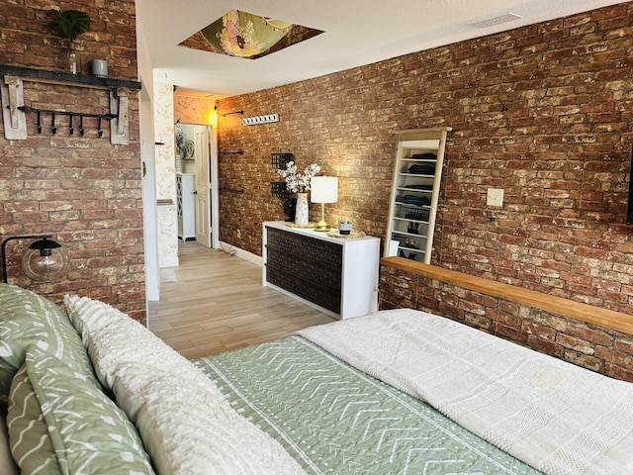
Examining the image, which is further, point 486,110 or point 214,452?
point 486,110

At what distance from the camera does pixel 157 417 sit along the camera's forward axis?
3.16 feet

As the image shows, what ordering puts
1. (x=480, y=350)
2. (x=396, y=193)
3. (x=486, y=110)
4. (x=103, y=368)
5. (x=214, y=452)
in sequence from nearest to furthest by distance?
(x=214, y=452) → (x=103, y=368) → (x=480, y=350) → (x=486, y=110) → (x=396, y=193)

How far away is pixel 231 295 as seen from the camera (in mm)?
5109

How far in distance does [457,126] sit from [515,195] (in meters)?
0.77

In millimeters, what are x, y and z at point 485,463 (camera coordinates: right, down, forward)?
(468, 627, 1226)

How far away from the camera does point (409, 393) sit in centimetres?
158

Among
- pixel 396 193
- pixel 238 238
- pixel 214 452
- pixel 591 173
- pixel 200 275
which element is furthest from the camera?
pixel 238 238

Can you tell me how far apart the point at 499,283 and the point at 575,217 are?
0.69 meters

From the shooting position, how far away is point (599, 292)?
2779 mm

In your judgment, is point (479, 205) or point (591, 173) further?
point (479, 205)

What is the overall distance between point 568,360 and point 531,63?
1.98 m

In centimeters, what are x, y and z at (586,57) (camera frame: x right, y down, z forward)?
(169, -113, 278)

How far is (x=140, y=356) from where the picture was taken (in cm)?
129

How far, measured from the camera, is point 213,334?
3885 mm

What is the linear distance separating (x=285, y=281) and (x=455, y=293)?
236 centimetres

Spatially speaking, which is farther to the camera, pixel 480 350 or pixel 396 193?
pixel 396 193

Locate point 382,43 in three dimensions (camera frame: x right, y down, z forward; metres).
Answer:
(0.55, -1.63, 3.71)

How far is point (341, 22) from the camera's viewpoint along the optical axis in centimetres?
322

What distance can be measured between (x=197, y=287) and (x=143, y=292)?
2.33 meters

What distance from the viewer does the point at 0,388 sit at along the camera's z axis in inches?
42.3

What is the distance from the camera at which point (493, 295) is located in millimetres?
3045

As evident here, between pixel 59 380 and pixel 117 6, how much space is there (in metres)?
2.61
